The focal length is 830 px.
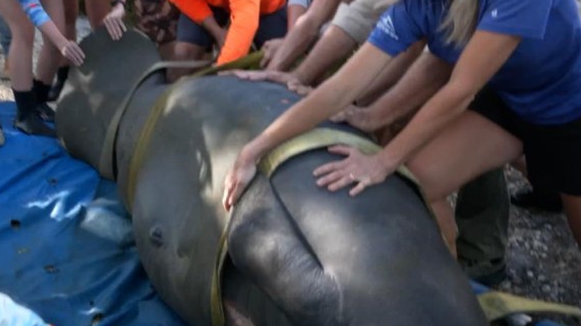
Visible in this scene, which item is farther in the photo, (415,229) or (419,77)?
(419,77)

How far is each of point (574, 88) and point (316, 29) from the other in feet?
4.49

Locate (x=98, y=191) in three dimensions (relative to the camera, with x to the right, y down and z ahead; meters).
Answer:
(-1.00, 0.15, 4.28)

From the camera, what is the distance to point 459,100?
8.51ft

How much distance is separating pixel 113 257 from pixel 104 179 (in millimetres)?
867

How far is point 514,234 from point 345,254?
2.29 meters

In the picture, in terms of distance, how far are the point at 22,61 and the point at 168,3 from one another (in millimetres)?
967

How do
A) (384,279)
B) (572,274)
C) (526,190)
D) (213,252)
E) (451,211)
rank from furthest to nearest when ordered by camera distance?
(526,190) → (572,274) → (451,211) → (213,252) → (384,279)

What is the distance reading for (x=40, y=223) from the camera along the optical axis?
155 inches

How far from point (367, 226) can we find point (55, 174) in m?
2.62

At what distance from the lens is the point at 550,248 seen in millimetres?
4221

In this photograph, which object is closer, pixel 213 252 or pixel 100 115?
pixel 213 252

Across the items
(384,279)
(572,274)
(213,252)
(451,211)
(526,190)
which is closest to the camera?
(384,279)

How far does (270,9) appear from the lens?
15.2 ft

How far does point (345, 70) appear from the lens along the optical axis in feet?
8.93

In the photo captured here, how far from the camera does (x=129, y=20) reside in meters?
8.07

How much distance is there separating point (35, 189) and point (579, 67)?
279 cm

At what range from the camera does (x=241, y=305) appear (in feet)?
8.45

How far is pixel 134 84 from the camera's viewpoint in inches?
159

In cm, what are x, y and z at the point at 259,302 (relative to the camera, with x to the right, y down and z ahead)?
(-9, 41, 247)

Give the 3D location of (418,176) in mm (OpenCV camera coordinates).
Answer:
(434, 44, 2871)

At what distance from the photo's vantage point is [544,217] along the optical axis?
4557 mm

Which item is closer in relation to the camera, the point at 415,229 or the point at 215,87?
the point at 415,229
